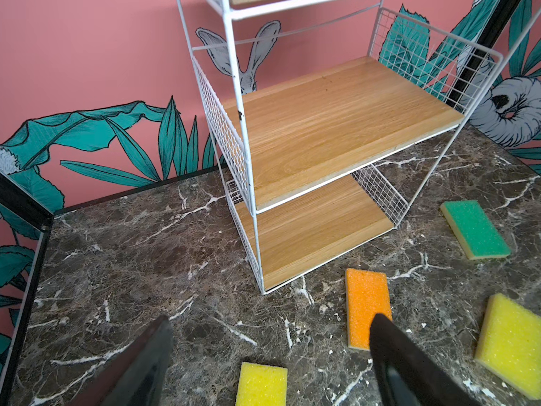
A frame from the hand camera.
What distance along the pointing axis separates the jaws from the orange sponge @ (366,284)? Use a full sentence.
The forward offset of the orange sponge @ (366,284) from the gripper's fingertips along the approach axis is 9.4 in.
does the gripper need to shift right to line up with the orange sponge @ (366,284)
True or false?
True.
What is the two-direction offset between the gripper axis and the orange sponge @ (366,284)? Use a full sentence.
To line the gripper up with the orange sponge @ (366,284) in its own frame, it should move 6.9 in right and 9.2 in down.
